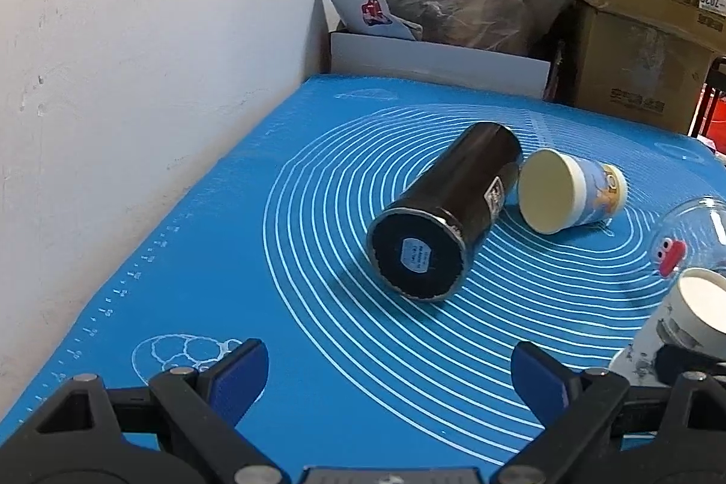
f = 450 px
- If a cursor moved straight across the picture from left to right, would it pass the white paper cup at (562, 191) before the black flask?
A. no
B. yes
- A
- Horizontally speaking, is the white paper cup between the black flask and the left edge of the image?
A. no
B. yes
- A
